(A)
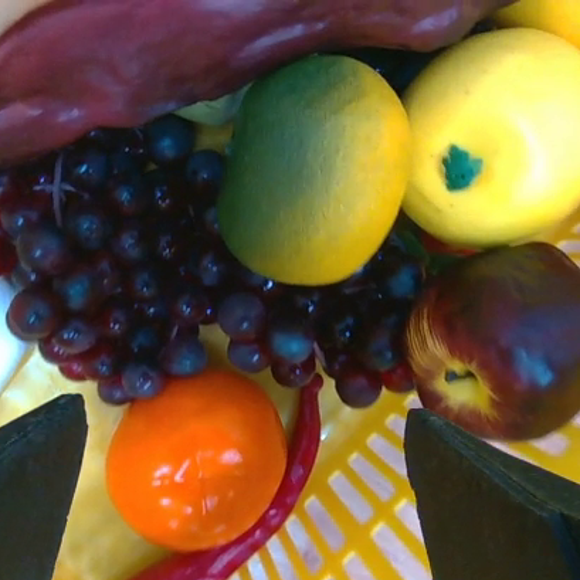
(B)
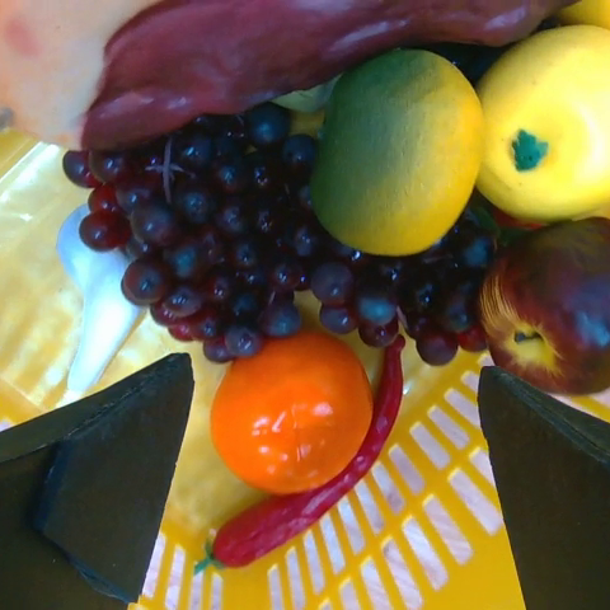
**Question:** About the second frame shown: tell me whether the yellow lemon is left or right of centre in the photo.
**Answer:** right

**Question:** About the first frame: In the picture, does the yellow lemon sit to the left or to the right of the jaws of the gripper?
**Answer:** right

